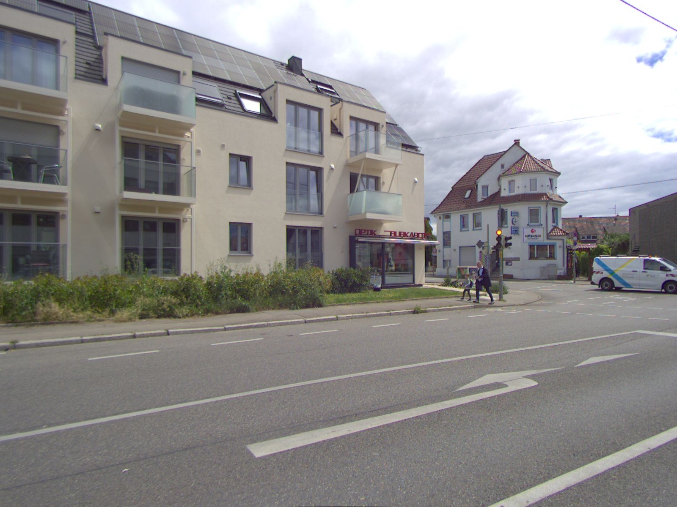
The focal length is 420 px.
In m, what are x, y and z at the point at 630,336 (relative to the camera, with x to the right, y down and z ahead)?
(6.14, 1.67, 8.67)

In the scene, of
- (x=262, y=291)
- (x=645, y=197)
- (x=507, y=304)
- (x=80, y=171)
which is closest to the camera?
(x=262, y=291)

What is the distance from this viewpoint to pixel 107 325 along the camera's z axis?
30.4 feet

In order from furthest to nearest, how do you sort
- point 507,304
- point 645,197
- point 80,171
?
point 645,197, point 507,304, point 80,171

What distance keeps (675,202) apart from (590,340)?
40.2 m

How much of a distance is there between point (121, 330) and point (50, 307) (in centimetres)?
241

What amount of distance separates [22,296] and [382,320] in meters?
8.63

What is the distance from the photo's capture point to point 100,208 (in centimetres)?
1457

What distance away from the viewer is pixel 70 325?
30.9ft

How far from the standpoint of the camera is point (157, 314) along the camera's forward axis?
11132 mm

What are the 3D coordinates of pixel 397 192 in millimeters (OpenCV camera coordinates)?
(2968, -2931, 20789)

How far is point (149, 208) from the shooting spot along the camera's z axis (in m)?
15.5

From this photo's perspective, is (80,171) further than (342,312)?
Yes

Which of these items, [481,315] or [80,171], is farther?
[80,171]

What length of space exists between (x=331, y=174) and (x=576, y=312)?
39.2 ft

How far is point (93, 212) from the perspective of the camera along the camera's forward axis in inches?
569

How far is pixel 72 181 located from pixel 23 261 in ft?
9.43

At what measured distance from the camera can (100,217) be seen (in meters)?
14.5

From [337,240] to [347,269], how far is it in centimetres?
218

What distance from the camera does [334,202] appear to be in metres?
20.3

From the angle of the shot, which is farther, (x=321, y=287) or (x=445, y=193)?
(x=445, y=193)

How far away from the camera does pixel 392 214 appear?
67.4 ft

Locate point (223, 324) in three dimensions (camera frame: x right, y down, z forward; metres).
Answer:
(-2.81, 1.67, 10.20)
